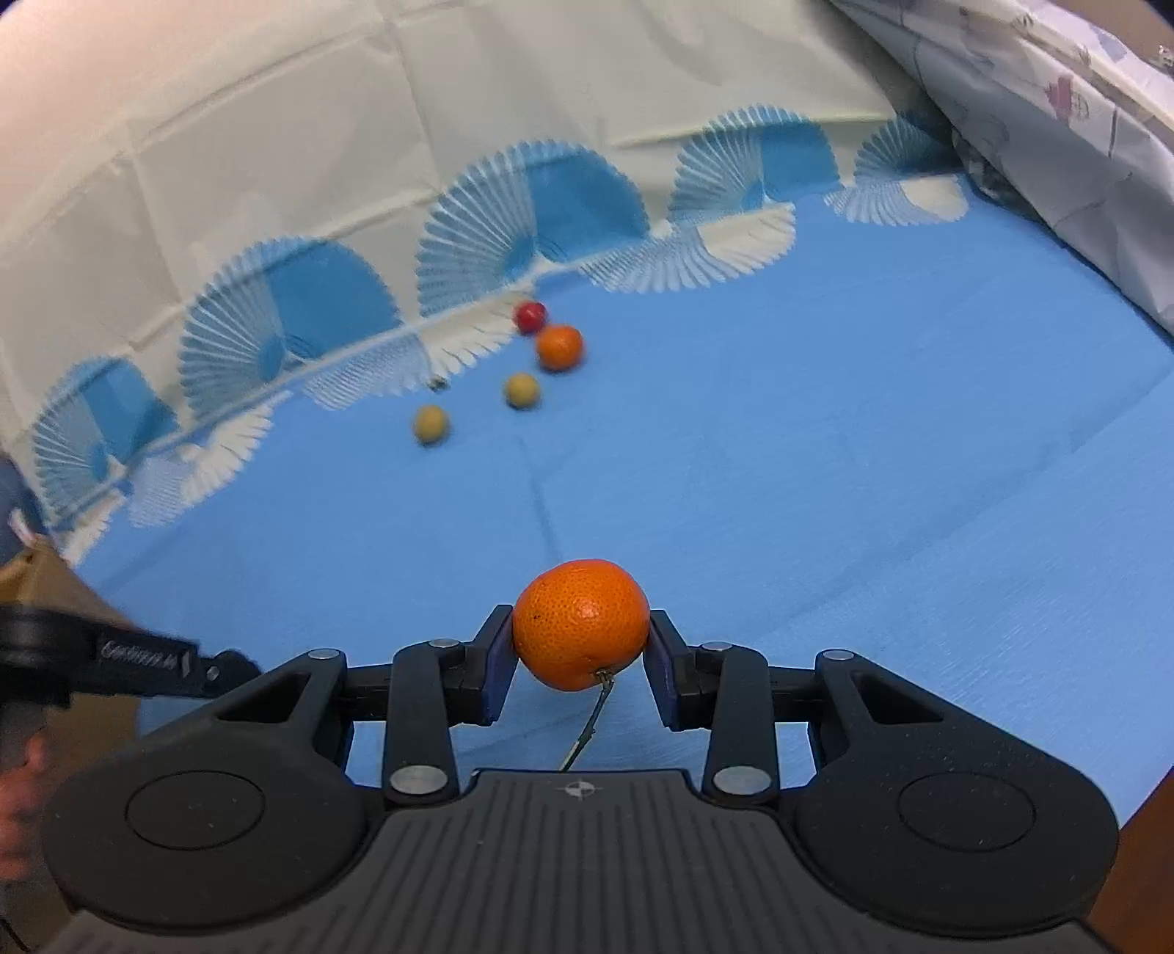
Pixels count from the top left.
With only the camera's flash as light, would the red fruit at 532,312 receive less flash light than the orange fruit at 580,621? yes
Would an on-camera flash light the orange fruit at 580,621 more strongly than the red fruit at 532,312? yes
